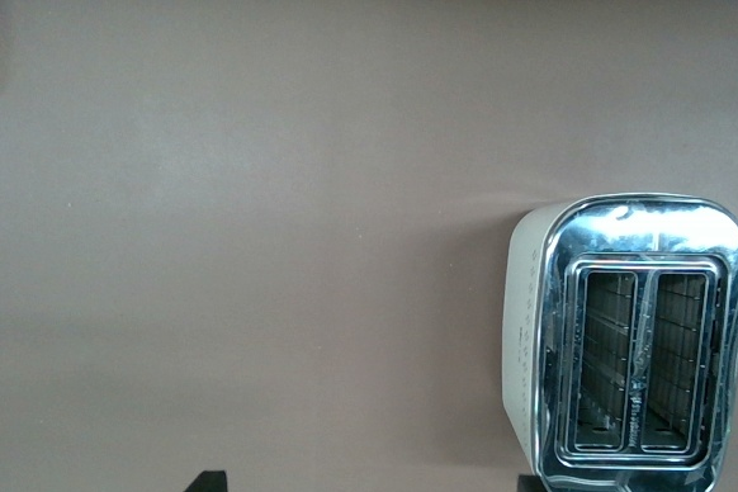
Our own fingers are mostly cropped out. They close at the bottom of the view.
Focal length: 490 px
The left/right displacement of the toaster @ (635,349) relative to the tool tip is 188 mm to the right.
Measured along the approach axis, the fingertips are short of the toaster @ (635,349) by 213 mm.
